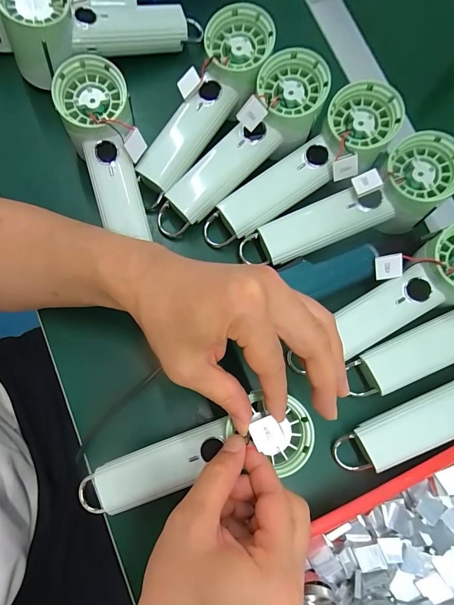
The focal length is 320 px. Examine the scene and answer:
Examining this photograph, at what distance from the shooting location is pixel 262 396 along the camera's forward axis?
0.235m

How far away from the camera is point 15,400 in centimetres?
39.8

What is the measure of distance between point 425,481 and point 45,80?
1.708 ft

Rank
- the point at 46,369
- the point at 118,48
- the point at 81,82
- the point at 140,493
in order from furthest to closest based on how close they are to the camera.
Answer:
1. the point at 46,369
2. the point at 118,48
3. the point at 81,82
4. the point at 140,493

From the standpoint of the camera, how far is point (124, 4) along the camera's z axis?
37.9cm

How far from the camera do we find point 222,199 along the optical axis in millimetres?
329

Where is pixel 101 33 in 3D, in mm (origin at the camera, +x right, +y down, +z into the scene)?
(-130, -258, 364)

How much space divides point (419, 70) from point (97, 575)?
94.8cm

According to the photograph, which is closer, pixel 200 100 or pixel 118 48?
pixel 200 100

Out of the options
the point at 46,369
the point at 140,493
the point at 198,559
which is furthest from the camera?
the point at 46,369

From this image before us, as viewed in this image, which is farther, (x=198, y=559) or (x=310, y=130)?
(x=310, y=130)

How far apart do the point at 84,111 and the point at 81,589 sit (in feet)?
1.588

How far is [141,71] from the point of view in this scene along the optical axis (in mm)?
395

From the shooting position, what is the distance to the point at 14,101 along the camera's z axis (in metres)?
0.370

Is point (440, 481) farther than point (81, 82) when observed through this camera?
No

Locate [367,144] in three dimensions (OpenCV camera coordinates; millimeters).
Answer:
(118, -128, 325)

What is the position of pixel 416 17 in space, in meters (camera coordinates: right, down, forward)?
(0.271, -0.401, 0.590)

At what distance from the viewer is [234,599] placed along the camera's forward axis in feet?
0.450

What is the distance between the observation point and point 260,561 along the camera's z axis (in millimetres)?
149

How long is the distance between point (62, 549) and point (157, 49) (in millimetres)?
571

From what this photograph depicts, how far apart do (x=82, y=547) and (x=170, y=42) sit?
57.6 cm

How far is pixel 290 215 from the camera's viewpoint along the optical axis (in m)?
0.330

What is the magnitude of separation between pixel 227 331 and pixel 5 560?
316 millimetres
